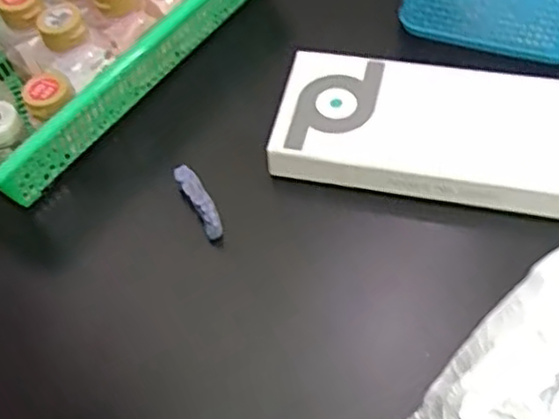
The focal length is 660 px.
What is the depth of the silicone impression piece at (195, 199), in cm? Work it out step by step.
Edges: (179, 165), (222, 239)
Real span ≈ 5.4 cm
Span in the image = sqrt((222 - 179)^2 + (239 - 165)^2) = 86 px
Depth = focal length * real span / span in the image = 660 * 5.4 / 86 = 41.4 cm
